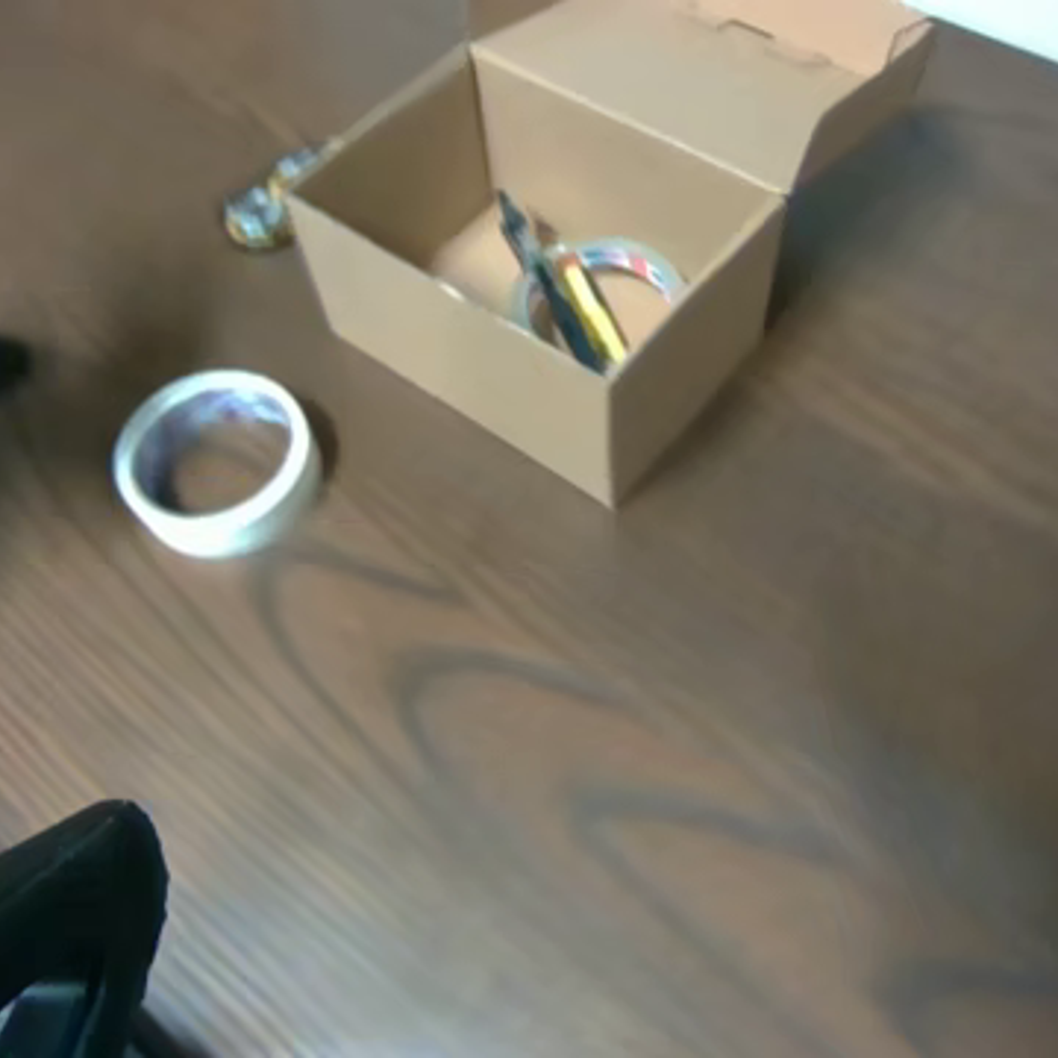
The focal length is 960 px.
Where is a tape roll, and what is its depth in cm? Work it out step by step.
Location: (216, 398)
Opposite edges: (152, 531), (289, 394)
Size in the image = √((289 − 152)² + (531 − 394)²) = 194 px
True size ≈ 9.1 cm
Depth = focal length × true size / size in the image = 960 × 9.1 / 194 = 45.0 cm
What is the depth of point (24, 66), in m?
0.644
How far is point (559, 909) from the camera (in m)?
0.373
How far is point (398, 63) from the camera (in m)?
0.638
